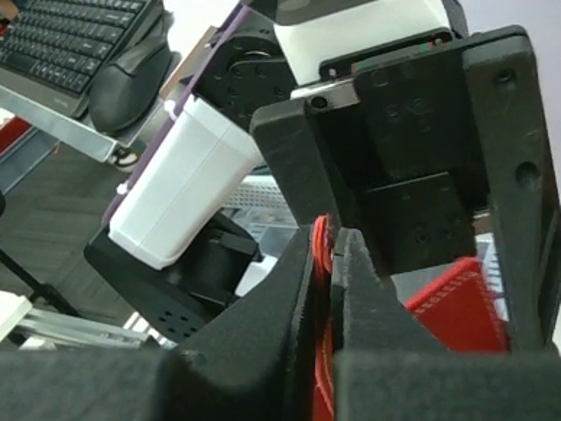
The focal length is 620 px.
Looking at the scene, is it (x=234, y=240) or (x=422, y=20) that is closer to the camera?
(x=422, y=20)

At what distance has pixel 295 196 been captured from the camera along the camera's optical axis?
8.55 inches

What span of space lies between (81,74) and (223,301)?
0.918ft

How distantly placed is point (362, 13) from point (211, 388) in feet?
0.568

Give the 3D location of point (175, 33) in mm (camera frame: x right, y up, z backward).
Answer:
(-97, 167, -591)

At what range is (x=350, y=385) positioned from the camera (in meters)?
0.034

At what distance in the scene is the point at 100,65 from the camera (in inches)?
23.84

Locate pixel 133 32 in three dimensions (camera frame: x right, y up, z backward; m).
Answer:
(-0.138, 0.171, -0.604)

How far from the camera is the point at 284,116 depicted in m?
0.206

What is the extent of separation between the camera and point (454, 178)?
22.4 cm

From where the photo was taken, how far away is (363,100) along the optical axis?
208 mm

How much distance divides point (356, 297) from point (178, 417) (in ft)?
0.198

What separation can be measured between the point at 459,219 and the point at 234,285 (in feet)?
0.963

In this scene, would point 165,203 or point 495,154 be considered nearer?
point 495,154

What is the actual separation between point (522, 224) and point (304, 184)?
74mm

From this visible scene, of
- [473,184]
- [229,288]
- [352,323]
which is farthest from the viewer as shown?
[229,288]

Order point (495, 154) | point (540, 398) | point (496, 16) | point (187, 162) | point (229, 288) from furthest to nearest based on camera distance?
point (496, 16), point (229, 288), point (187, 162), point (495, 154), point (540, 398)

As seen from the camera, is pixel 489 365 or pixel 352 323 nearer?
pixel 489 365

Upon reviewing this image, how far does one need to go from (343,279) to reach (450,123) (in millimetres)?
120

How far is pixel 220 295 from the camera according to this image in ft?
1.609

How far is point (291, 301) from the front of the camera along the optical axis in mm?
98

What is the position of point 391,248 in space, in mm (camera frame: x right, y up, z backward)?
(44, -15, -246)

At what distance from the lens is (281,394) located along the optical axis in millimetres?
63
